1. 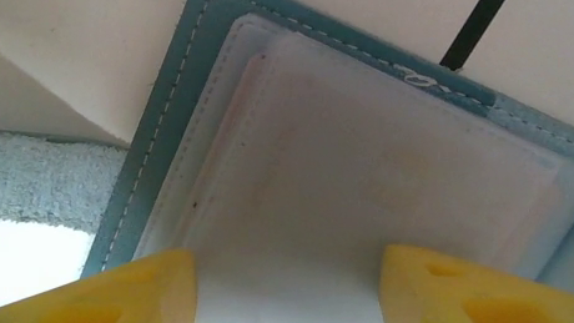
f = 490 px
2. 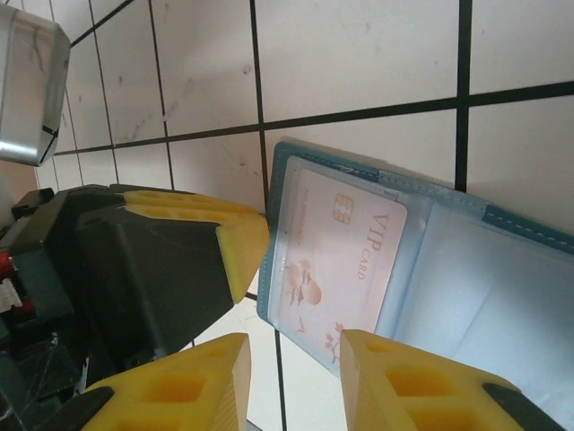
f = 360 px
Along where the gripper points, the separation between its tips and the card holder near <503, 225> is 3.5 cm.
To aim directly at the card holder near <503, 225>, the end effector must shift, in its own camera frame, up.
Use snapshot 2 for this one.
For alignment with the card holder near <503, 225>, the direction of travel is right.
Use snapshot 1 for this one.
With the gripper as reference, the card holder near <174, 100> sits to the left.
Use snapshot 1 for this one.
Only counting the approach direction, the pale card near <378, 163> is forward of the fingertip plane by 0.8 cm.
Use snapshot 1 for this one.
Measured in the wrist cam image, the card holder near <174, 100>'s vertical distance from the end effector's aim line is 2.8 cm up.
